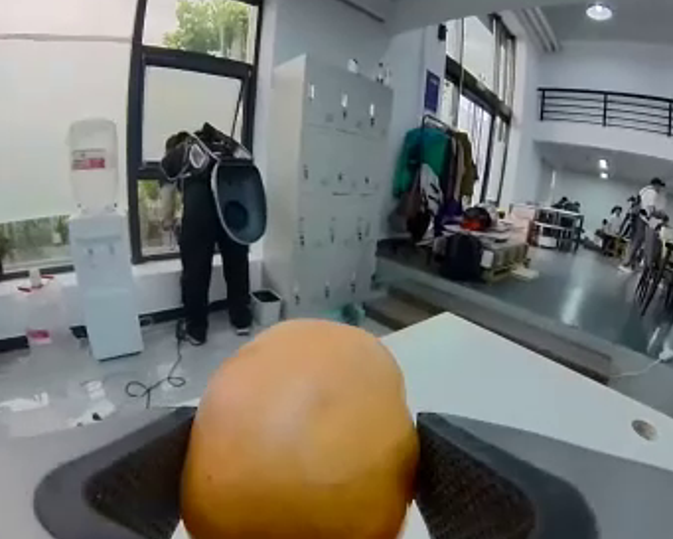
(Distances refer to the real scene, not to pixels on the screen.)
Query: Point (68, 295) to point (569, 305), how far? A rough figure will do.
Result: Close to 3.9 metres.
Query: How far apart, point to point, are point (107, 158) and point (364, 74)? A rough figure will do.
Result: The distance is about 2.0 metres.
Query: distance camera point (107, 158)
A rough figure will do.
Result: Its depth is about 1.2 metres.
